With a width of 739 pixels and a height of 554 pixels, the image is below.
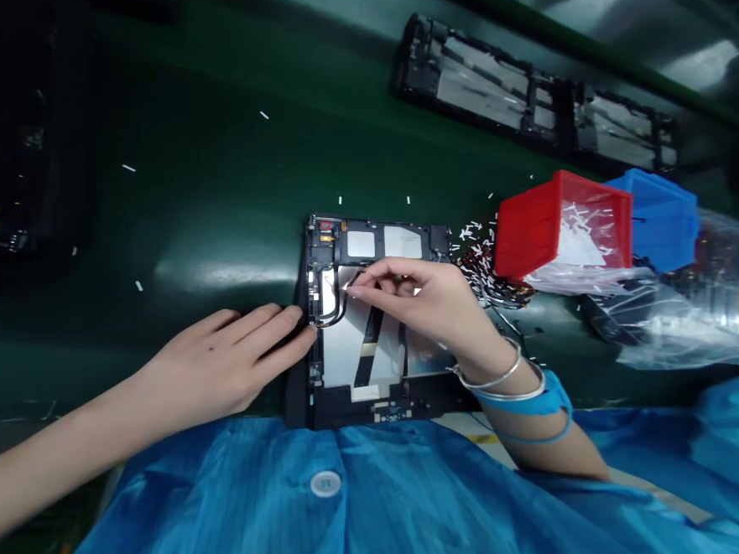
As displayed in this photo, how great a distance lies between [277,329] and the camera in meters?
0.164

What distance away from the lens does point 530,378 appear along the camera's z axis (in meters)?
0.210

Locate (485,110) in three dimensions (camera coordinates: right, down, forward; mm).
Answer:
(137, -271, 343)

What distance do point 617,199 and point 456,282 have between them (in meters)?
0.264

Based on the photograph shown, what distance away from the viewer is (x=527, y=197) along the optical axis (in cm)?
30.4

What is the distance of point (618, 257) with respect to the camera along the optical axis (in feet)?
1.027

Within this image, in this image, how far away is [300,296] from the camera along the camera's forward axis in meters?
0.220

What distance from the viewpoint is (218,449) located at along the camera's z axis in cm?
17.9

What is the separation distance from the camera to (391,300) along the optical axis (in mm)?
192

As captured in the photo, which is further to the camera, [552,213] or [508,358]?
[552,213]

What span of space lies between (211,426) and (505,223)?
1.311 ft

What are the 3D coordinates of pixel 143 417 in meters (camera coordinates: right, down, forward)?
(-0.128, 0.106, 0.130)

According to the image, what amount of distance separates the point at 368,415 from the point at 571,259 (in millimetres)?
283

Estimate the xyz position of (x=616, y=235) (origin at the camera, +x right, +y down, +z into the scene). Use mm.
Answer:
(250, -57, 317)

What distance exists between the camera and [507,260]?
312 millimetres

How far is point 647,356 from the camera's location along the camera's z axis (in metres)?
0.369

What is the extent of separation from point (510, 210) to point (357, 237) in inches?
7.58

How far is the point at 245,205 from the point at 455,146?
0.867ft

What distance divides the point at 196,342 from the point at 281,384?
9.9 cm
